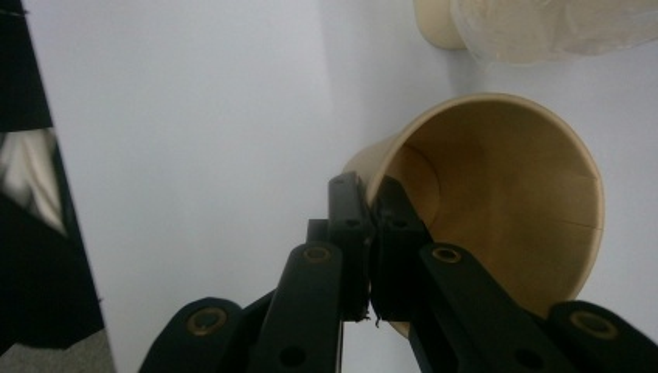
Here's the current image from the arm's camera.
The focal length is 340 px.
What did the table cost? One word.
Unknown
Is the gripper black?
Yes, the gripper is black.
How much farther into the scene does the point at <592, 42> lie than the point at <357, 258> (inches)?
3.2
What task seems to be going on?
The gripper seems to be grasping a paper cup by its rim.
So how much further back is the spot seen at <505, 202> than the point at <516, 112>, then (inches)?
2.0
